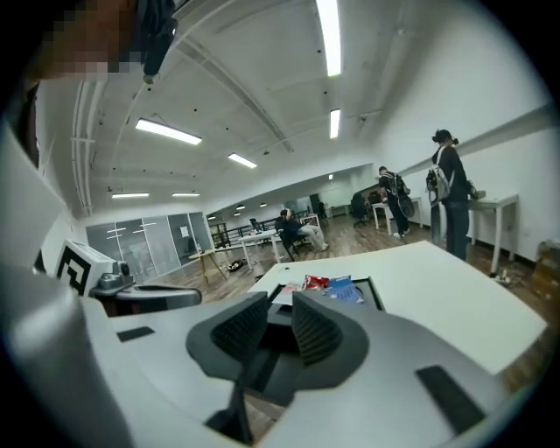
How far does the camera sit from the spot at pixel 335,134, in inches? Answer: 114.7 in
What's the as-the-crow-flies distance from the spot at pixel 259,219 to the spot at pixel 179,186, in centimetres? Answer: 364.3 cm
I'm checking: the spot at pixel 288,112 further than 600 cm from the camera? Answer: No
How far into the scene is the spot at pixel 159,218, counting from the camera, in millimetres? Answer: 4040 mm
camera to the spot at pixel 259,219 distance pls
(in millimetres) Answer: 5313 mm
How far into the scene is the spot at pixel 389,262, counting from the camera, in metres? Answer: 0.402 m
